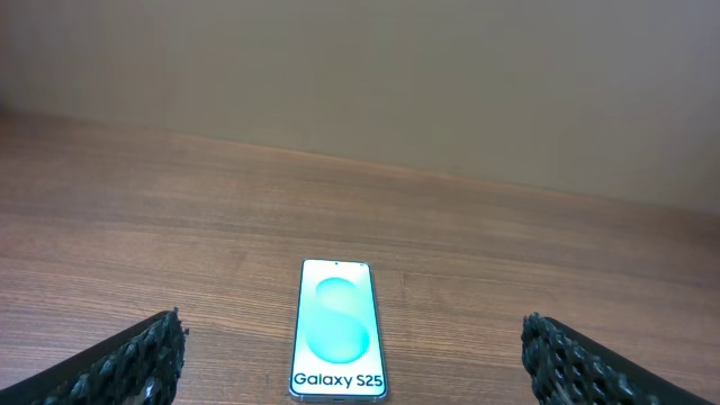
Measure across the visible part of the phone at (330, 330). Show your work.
Real span ≈ 6.8 cm
Endpoints: (296, 330), (378, 330)
Apparent span = 378 - 296 = 82 px
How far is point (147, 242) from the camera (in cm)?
36.4
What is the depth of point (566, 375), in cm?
8.0
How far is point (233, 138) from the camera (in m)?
0.61
